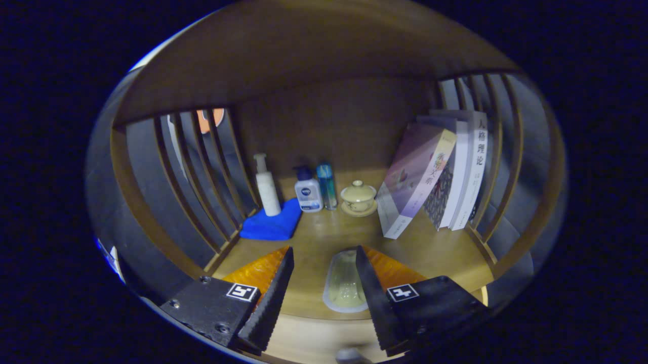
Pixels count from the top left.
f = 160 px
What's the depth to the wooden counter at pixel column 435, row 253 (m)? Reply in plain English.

Maybe 0.216m.

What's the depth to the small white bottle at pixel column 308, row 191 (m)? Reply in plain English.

Maybe 0.382m.

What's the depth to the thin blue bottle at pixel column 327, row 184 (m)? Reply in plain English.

Maybe 0.382m.

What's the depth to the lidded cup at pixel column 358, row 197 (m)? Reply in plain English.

Maybe 0.344m.

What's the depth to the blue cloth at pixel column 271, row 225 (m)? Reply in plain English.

Maybe 0.341m.

